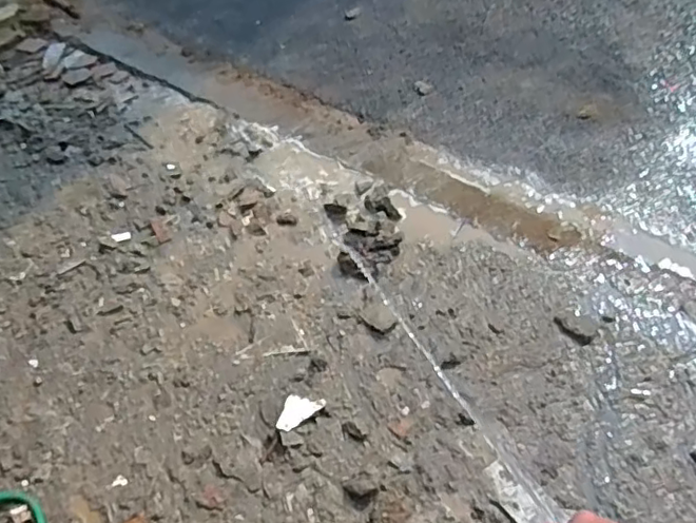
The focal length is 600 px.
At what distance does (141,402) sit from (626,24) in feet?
7.36

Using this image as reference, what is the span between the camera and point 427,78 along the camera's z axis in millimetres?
2301

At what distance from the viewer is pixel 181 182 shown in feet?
6.80

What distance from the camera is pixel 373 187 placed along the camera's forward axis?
1.97m

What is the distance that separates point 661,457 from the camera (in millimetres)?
1382

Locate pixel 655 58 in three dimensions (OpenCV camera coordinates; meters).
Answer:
(1.153, -0.761, 2.261)

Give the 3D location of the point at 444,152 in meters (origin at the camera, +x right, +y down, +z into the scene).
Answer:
(0.334, -0.378, 2.088)

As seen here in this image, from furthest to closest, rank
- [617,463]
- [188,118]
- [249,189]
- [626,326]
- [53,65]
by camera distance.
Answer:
[53,65]
[188,118]
[249,189]
[626,326]
[617,463]

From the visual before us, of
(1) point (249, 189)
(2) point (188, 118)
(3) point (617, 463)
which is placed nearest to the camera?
(3) point (617, 463)

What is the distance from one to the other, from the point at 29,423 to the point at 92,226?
26.58 inches

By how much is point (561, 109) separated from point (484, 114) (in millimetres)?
270

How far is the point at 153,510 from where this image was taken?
138.3 cm

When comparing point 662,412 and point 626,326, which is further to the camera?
point 626,326

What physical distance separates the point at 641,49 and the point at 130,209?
196.8 centimetres

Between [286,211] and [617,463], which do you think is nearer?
[617,463]

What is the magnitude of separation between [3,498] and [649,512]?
1.47 m

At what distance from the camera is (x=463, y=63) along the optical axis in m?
2.36

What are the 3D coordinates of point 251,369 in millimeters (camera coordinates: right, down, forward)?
(-259, 290, 1620)

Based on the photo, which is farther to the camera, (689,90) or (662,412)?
(689,90)

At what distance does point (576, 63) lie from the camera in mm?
2288

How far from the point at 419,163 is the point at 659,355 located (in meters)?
0.94

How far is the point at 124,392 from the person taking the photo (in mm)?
1608

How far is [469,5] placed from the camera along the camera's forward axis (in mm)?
2586
